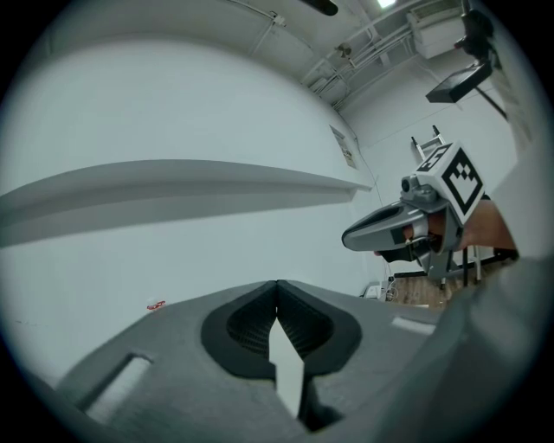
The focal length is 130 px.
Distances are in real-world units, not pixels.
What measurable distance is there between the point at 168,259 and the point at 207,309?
0.389 metres

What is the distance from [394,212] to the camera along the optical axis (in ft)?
0.486

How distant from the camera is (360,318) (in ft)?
0.172

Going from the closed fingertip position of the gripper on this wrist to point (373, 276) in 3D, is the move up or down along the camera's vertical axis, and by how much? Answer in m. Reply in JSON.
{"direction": "down", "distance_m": 0.453}

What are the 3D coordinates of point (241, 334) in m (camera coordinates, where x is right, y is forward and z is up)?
(-0.022, 0.066, -0.072)

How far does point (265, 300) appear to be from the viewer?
9.1 cm

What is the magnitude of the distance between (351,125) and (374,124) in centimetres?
22.2

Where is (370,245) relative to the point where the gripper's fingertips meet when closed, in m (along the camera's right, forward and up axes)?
(0.110, 0.031, 0.023)

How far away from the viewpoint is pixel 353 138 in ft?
3.478

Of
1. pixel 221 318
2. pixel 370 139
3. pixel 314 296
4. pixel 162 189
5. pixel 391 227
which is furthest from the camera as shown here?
pixel 370 139

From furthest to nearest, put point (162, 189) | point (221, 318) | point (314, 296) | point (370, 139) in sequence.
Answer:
point (370, 139) → point (162, 189) → point (314, 296) → point (221, 318)

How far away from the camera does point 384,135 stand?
85.7cm

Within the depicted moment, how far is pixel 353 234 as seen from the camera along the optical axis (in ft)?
0.502

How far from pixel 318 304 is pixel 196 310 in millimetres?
72

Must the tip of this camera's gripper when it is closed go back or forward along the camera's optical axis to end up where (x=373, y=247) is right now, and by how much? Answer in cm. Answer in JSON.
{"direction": "forward", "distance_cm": 2.9}

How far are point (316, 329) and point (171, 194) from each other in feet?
1.585

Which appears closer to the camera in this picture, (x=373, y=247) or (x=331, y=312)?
(x=331, y=312)

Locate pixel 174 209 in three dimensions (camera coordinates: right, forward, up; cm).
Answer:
(-32.3, 35.2, 3.6)

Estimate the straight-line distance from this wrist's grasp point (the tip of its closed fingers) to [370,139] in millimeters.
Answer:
1471

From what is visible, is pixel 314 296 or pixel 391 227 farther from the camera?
pixel 391 227

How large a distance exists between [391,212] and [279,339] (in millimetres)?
544

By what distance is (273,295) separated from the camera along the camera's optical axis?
0.099 m

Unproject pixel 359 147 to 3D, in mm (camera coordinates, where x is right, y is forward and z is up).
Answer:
(809, 1044, 716)

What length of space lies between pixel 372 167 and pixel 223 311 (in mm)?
1445

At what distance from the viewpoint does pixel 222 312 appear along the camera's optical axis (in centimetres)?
6.1

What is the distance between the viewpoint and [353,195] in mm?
969
